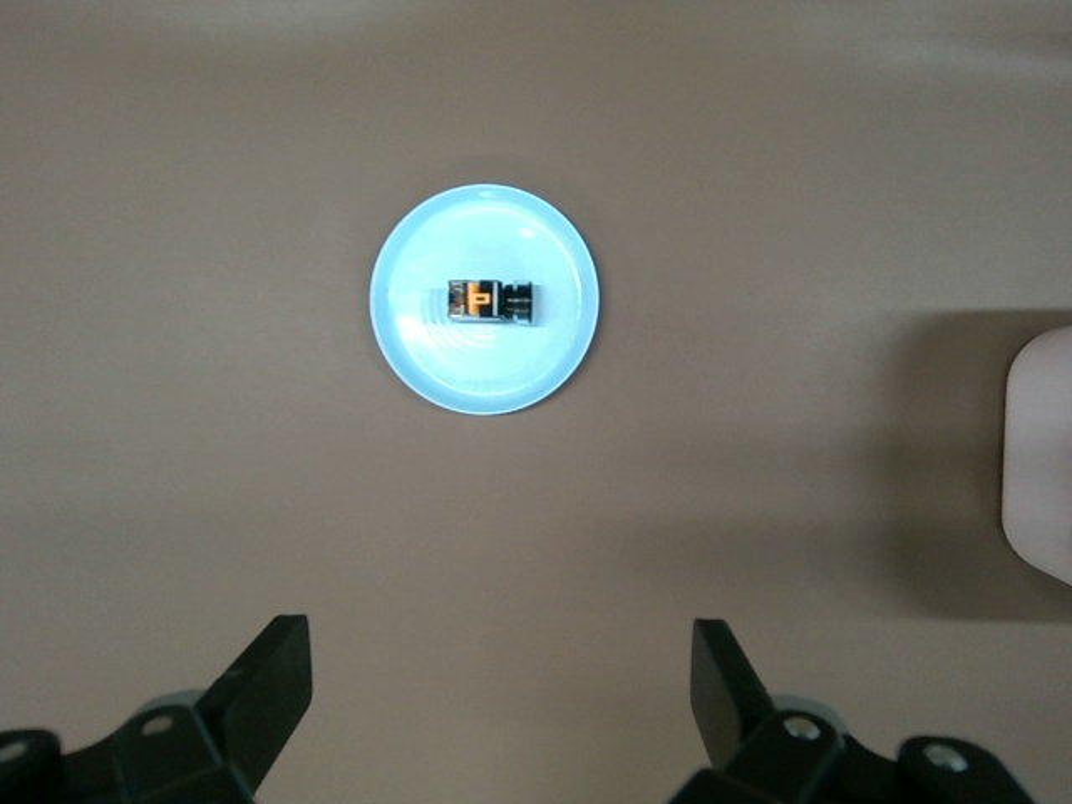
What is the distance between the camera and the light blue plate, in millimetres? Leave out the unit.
537
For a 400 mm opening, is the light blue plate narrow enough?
Yes
